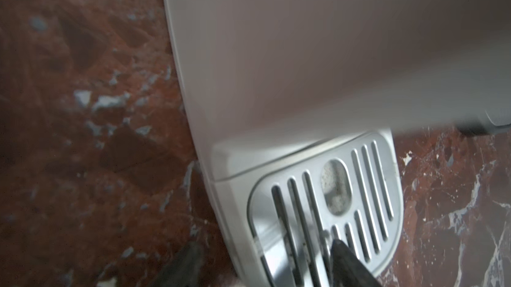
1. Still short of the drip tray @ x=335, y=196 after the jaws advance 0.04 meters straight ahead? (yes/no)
No
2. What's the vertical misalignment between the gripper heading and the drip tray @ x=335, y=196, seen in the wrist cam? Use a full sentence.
Viewed through the wrist-mounted camera, the drip tray @ x=335, y=196 is displaced vertically from the gripper's boresight by 0.010 meters up.
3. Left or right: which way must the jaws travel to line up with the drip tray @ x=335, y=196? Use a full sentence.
The side of the gripper that the drip tray @ x=335, y=196 is on is the right.
